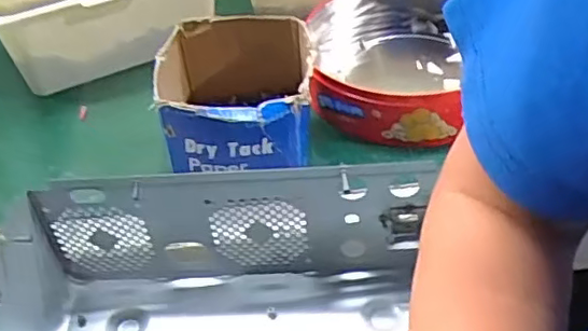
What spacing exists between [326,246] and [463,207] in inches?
9.52

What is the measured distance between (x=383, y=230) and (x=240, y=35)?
0.878ft

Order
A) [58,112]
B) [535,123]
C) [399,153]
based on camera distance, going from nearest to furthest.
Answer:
[535,123] < [399,153] < [58,112]

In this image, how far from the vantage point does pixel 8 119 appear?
0.796m

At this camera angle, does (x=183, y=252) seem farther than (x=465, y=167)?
Yes

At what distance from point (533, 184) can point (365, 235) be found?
0.847 ft

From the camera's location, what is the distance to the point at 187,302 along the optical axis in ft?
1.730

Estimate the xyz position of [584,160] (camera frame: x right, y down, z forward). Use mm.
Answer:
(106, -2, 240)

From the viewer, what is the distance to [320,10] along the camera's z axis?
2.730 feet

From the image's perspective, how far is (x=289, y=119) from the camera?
1.837 ft

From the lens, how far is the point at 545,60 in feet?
0.781

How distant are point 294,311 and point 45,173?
0.332m

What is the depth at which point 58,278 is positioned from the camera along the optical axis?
1.776 feet

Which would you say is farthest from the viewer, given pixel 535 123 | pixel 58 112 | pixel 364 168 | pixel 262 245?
pixel 58 112

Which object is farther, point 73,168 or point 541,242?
point 73,168

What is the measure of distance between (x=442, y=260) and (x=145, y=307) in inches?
12.39

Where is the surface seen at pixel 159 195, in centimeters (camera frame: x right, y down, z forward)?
(-10.0, 2.2, 48.7)

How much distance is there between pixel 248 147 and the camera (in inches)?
22.70

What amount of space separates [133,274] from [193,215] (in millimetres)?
91

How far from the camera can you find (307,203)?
0.492 m

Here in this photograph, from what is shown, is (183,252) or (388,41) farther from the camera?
(388,41)

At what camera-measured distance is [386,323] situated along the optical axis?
49.9cm

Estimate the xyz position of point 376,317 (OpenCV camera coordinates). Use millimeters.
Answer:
(63, 116, 502)
